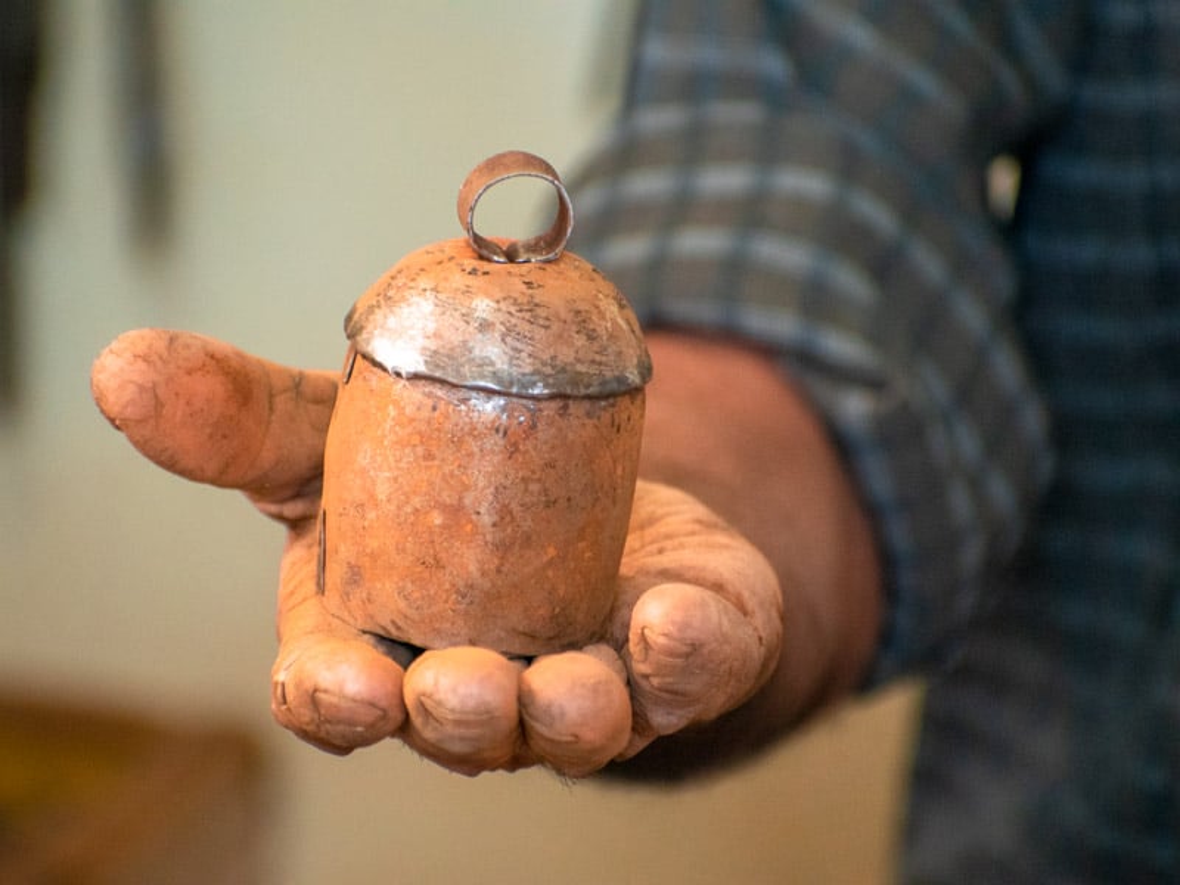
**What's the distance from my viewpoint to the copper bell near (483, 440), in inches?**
13.7 in.

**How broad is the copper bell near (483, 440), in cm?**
5.2 cm.

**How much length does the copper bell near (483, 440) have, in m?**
0.083 m.

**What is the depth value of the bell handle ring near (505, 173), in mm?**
345 mm.

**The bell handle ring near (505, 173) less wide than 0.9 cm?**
No.

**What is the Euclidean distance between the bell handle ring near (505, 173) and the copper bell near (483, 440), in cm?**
4.4 cm.

